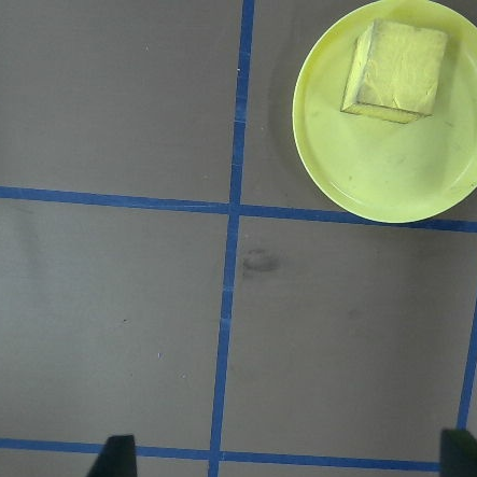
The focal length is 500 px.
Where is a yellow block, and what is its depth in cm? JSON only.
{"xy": [398, 56], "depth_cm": 37.3}
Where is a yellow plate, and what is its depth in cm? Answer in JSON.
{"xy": [387, 171], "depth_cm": 44.3}
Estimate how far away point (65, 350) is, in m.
0.46
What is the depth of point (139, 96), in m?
0.43
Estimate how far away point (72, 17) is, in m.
0.42
